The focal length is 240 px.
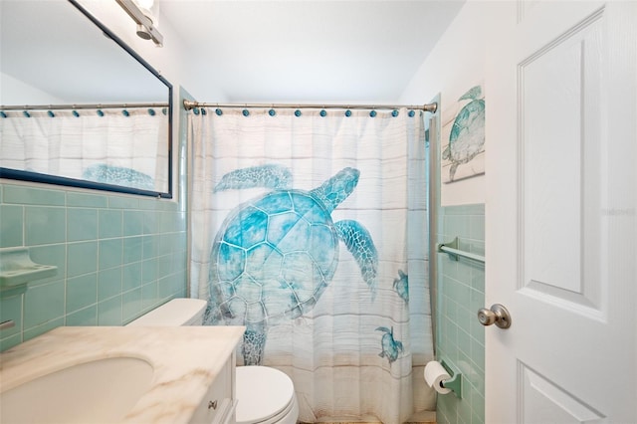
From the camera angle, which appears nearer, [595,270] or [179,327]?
[595,270]

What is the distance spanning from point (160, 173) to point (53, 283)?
627 mm

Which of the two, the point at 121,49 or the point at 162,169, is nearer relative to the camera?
the point at 121,49

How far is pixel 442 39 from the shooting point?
4.48 ft

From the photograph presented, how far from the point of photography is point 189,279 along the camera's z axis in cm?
146

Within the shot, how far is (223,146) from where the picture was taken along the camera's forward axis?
4.80 feet

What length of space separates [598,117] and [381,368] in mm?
1497

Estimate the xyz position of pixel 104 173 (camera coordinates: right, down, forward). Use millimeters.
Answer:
(-783, -140, 877)

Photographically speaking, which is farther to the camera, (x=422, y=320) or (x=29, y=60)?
(x=422, y=320)

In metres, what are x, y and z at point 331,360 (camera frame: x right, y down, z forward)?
(0.08, 0.89, 1.44)

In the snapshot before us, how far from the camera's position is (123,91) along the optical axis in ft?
3.17

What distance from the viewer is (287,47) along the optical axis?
144cm

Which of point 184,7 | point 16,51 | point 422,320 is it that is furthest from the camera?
point 422,320

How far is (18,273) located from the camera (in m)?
0.57

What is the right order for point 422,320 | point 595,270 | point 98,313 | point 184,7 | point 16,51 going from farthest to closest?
point 422,320 > point 184,7 > point 98,313 > point 16,51 > point 595,270

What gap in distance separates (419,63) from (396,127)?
0.55 meters

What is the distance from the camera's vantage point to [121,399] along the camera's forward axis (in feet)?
1.95

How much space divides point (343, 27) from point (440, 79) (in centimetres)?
62

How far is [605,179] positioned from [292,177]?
4.03 ft

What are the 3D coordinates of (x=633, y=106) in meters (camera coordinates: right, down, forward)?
(0.54, -0.18, 0.41)

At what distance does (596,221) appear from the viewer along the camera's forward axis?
0.46 metres

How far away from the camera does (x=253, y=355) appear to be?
1.44m

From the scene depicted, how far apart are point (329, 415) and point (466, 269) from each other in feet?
3.86
